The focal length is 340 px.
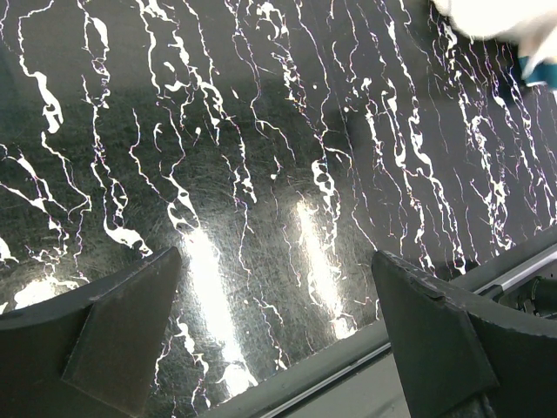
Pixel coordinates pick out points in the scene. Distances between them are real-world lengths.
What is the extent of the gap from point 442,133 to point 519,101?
220mm

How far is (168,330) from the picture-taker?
0.996 feet

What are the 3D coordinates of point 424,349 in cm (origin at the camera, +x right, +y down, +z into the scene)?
(4.2, 4.0, 9.7)

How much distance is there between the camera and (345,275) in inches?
15.44

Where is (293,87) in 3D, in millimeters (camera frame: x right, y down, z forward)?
(16, -143, 388)

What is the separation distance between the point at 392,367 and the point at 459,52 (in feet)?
1.573

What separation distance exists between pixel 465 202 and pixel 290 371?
13.75 inches

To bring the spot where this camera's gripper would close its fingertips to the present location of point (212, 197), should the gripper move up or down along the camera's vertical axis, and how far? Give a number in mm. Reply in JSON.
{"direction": "up", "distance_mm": 34}

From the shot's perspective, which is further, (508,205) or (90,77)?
(508,205)

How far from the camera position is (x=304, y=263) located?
1.215ft

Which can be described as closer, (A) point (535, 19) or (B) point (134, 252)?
(B) point (134, 252)

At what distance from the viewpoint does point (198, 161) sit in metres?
0.332

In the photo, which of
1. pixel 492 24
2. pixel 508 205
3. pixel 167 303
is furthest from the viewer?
pixel 508 205

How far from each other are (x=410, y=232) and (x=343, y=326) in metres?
0.155

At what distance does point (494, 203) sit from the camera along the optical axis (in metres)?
0.526

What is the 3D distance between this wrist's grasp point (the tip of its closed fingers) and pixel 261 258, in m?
0.203

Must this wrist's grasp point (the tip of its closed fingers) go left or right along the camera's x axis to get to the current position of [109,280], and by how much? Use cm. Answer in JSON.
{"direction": "left", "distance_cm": 4.8}

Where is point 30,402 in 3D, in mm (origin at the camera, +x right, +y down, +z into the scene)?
(-48, 36, 64)

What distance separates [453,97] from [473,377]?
21.06 inches

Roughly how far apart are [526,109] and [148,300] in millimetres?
714

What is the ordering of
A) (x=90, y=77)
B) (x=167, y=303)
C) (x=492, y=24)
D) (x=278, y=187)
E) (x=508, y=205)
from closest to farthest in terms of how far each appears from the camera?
(x=167, y=303) → (x=90, y=77) → (x=278, y=187) → (x=492, y=24) → (x=508, y=205)

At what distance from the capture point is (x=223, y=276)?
330 millimetres

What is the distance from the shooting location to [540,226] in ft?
1.886

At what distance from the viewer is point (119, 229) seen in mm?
295

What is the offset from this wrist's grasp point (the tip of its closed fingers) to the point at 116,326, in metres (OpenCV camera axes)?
(-0.042, 0.012, -0.058)

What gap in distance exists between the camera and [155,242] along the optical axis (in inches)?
12.07

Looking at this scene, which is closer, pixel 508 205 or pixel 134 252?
pixel 134 252
